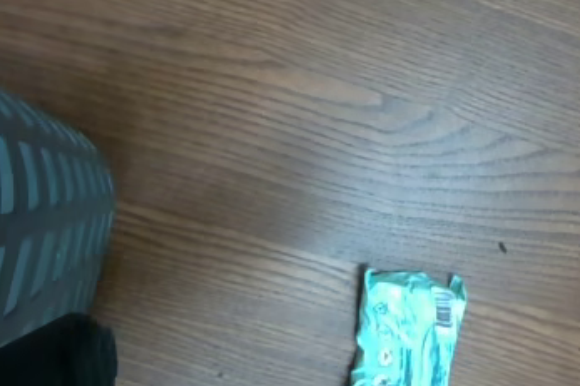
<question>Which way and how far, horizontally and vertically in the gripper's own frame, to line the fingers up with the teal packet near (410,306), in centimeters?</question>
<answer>It's 3.0 cm right and 18.4 cm down.</answer>
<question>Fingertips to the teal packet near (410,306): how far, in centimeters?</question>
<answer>I estimate 28.6 cm.</answer>
